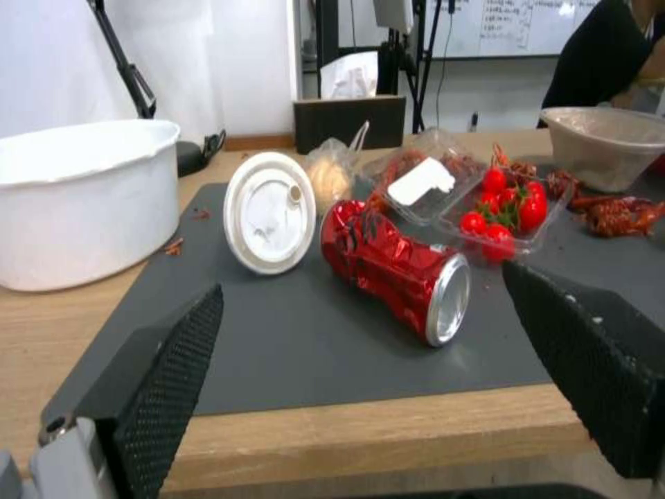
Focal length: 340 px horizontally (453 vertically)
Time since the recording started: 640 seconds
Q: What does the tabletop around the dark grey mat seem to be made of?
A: It seems to be made of light-coloured wood or a wood-look material.
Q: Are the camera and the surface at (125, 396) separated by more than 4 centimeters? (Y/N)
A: Y
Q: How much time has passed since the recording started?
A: 640 seconds have passed since the recording started.
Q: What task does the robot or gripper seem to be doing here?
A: Clearing up a messy table
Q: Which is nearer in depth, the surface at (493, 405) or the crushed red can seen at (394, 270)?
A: the surface at (493, 405)
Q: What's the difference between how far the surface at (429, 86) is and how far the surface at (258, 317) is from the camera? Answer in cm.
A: 247 centimeters
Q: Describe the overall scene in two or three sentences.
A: A gripper's two dark, textured fingers reach toward a wooden table with a dark grey mat, where a dented red can lies on its side near a round white lid. Behind them are clear plastic containers, one holding small red tomatoes, along with reddish food scraps, a large white tub and a pale bowl. A whiteboard with writing and part of a person in dark clothing are visible in the background.
